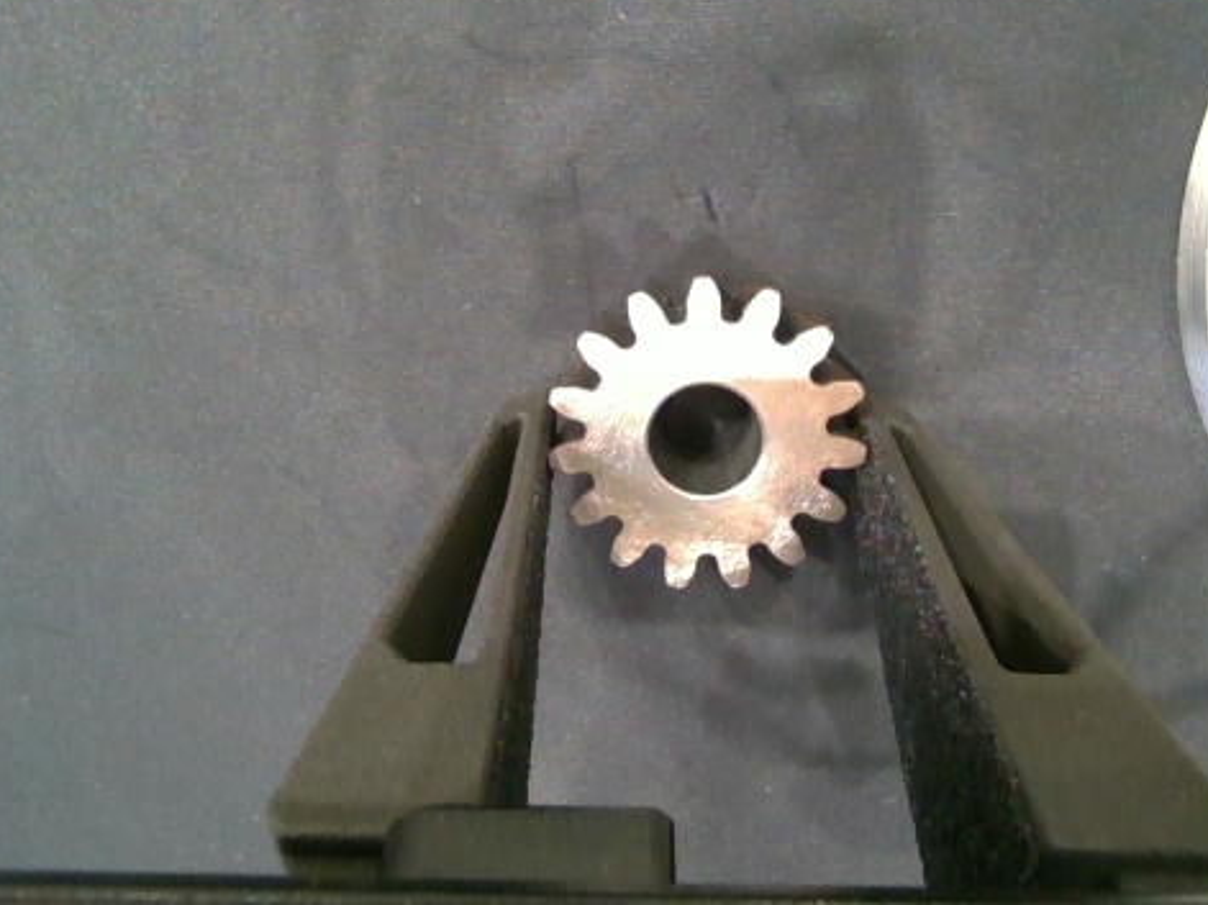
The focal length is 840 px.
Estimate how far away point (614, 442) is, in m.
0.117
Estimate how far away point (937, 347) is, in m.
0.128
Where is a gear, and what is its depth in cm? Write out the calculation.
Position in the image: (706, 447)
Edges: (701, 278), (713, 557)
Size in pixels = √((713 − 701)² + (557 − 278)²) = 279 px
Real size ≈ 3.9 cm
Distance = focal length × real size ÷ size in pixels = 840 × 3.9 ÷ 279 = 11.7 cm
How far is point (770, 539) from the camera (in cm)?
11.9
